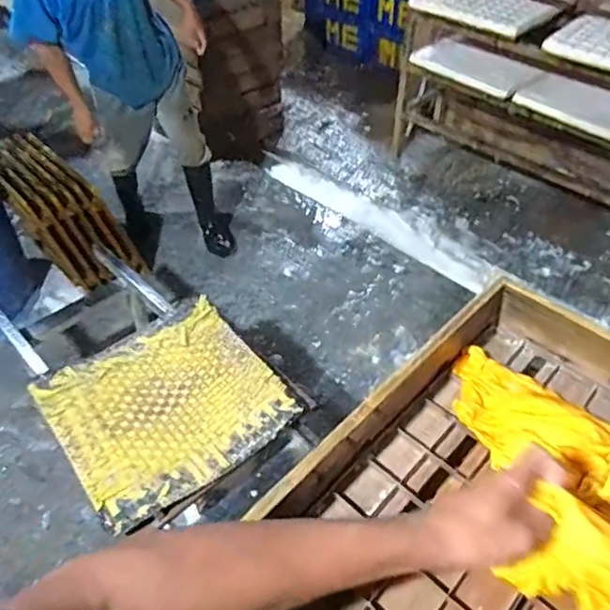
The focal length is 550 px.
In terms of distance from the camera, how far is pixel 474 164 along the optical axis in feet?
8.955

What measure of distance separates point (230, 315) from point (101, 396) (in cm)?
88.6

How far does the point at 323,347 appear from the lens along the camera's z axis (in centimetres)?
209.0

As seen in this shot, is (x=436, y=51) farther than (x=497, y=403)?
Yes

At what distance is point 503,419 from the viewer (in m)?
0.663

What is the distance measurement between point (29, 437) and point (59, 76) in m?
1.287

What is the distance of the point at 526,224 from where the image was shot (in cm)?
253.2

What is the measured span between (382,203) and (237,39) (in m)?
0.998

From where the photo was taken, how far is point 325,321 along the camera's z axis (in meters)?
2.203

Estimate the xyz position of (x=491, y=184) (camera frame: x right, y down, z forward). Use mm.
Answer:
(897, -581, 2664)

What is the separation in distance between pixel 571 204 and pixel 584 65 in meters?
0.718

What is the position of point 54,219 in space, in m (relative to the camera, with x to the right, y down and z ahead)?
(-0.893, -0.307, 1.975)

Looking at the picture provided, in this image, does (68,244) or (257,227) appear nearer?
(68,244)

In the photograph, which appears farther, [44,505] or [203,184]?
[203,184]

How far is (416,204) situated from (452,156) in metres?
0.370

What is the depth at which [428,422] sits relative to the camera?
67.7 centimetres

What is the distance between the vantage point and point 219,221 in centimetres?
240.3

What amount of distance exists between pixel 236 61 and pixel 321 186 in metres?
0.698

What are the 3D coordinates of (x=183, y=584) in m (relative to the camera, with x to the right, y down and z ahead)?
(-0.085, 0.194, 0.385)

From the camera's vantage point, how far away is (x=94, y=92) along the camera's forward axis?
2006mm

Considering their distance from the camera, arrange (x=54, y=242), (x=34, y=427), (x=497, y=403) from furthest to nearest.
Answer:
(x=54, y=242) > (x=34, y=427) > (x=497, y=403)

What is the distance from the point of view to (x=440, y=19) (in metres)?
2.419

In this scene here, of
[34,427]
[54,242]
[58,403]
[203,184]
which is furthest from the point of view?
[203,184]
